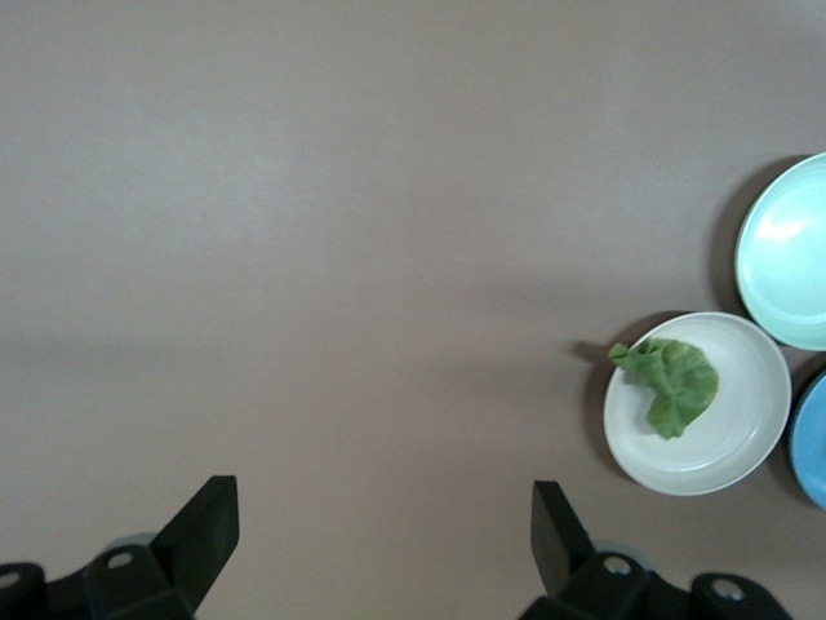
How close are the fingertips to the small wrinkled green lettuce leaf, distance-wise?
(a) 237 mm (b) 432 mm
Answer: b
